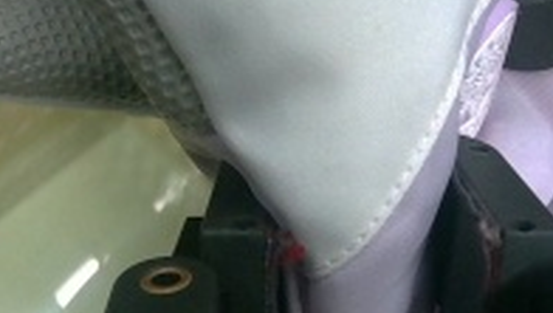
Q1. Compute the depth of pixel 523,170 in camera coordinates. [inches] Round it. Digits only.
A1. 4

Q2. What's the range from the camera to pixel 354,54 in inches? Round it. Digits only.
A2. 3

Q3. i need the depth for the glove fabric at pixel 365,274
[inches] Round it. Digits only.
A3. 3

Q4. Which of these two is further from the camera: pixel 83,119, pixel 32,69?
A4. pixel 83,119

Q5. Camera-to-pixel 269,184 range in inches? Round it. Digits only.
A5. 3

